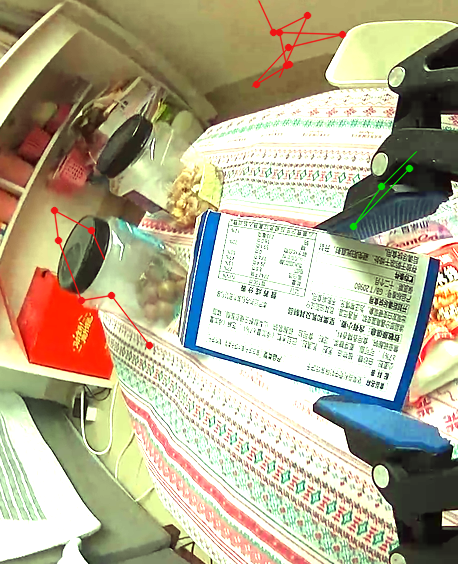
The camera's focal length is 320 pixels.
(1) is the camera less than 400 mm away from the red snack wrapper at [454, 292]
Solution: Yes
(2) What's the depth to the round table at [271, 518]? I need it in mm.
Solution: 238 mm
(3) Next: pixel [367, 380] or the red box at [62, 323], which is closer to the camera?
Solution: Pixel [367, 380]
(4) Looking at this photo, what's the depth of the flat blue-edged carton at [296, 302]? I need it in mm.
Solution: 107 mm
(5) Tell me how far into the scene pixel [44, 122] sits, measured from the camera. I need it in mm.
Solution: 853 mm
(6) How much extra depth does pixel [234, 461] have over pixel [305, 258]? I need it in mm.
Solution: 183 mm
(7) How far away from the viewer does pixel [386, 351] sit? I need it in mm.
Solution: 96 mm
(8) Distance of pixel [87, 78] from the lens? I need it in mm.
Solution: 909 mm
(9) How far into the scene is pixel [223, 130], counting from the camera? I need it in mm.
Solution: 522 mm
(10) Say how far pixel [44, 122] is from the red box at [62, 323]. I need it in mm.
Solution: 698 mm
